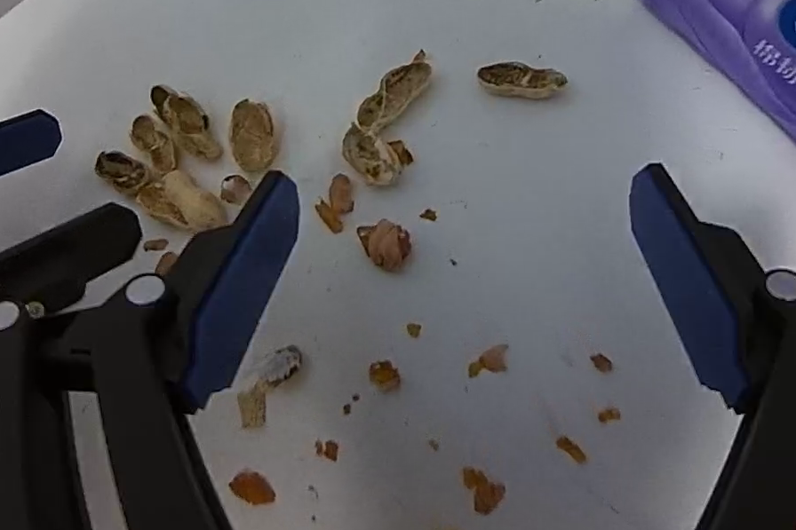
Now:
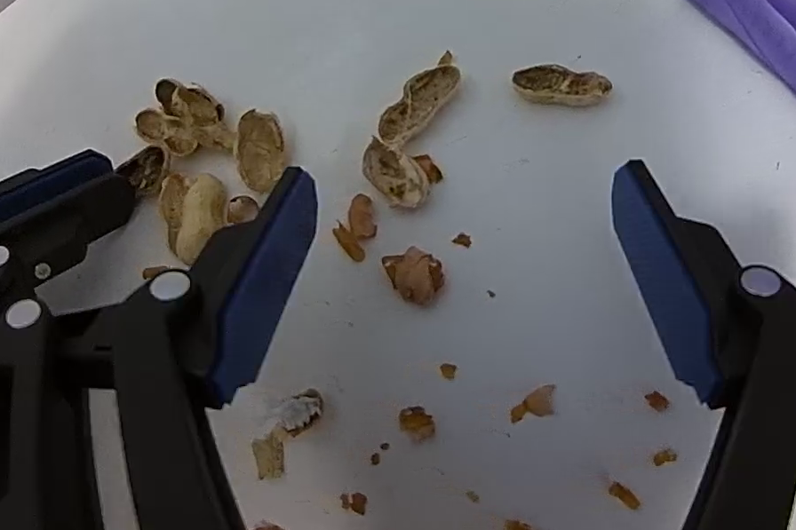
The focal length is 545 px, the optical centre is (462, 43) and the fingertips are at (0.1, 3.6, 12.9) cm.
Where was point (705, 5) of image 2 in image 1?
[658, 9]
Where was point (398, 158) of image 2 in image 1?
[374, 143]
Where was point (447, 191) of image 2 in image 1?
[417, 171]
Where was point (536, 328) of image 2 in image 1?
[493, 293]
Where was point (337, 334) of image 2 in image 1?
[316, 297]
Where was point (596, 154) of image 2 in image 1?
[555, 142]
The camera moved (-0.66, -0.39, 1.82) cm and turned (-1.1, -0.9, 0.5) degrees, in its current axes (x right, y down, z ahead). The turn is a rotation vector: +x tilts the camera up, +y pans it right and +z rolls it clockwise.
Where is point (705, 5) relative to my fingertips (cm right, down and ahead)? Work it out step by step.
In image 1: (658, 9)
Lens distortion: too large to triangulate
Depth ~ 16.2 cm
Right of the camera ~ 7.8 cm
Down from the camera ~ -1.2 cm
Offset = (right, down, depth) - fingertips = (7.8, -1.2, 16.2) - (0.1, 3.6, 12.9) = (7.7, -4.8, 3.3) cm
Between the fingers? no
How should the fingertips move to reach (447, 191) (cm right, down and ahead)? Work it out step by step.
In image 1: (417, 171)
Lens distortion: small
Corrected for the turn = (417, 171) rotated by (1.1, 0.9, -0.5) degrees = (427, 160)
Shift in y = 160 - 191 = -31 px
Pixels from centre = 160 - 43 = 117 px
Depth = (focal length * move down - pixels from centre * move ahead) / shift = (545 * (-0.39) - 117 * 1.82) / (-31) = (-212.55 - 212.94) / (-31) = -425.49 / (-31) = 13.7 cm
Right of the camera = (x - centre x) * depth / focal length = (447 - 462) * 13.7 / 545 = -0.4 cm
Down from the camera = (y - centre y) * depth / focal length = (191 - 43) * 13.7 / 545 = 3.7 cm
Offset = (right, down, depth) - fingertips = (-0.4, 3.7, 13.7) - (0.1, 3.6, 12.9) = (-0.5, 0.1, 0.8) cm
Between the fingers? maybe
